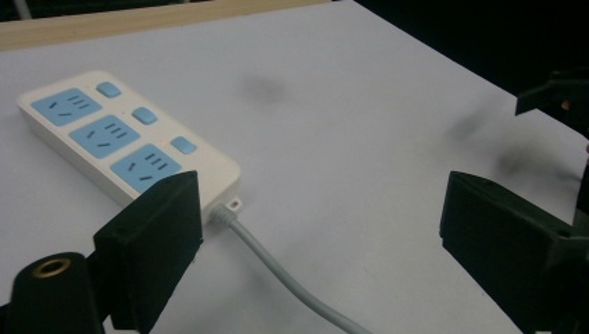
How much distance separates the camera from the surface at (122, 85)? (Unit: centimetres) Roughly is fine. approx. 26 cm
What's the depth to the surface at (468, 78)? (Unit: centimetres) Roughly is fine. approx. 51 cm
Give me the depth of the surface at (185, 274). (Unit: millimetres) approx. 196 mm
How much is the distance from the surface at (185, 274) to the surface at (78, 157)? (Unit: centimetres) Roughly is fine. approx. 11 cm
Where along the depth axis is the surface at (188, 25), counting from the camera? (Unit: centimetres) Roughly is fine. approx. 40 cm
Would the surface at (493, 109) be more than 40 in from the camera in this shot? no
